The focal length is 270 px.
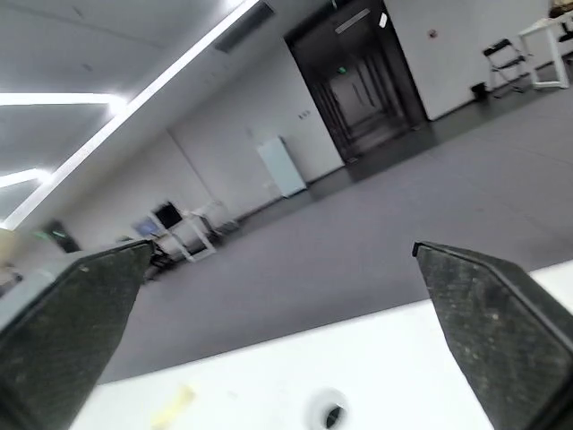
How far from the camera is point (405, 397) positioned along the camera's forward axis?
0.30 metres

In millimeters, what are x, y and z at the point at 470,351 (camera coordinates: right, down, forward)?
(48, 31, 70)

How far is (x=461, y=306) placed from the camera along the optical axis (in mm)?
73

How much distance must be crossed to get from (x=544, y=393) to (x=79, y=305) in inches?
3.82

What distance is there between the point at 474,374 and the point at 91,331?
9.7 cm

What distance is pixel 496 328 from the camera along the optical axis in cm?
6.1

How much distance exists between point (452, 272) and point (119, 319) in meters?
0.10

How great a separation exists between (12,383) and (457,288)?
99mm

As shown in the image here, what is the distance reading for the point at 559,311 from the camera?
0.171ft

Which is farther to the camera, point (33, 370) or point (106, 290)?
point (106, 290)

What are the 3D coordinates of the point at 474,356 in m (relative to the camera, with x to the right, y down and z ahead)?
(0.048, 0.032, 0.069)

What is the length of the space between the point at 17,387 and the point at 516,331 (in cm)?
9.6

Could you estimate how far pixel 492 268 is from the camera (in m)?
0.06

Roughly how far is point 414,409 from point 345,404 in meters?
0.08

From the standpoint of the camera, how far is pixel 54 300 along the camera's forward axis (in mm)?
56

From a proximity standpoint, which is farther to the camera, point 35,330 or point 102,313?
point 102,313

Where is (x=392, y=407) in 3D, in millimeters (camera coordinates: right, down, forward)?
(118, 193, 298)

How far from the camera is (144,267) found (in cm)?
9.4

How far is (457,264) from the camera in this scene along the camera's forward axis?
74 millimetres

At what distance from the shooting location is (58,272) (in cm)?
6.1
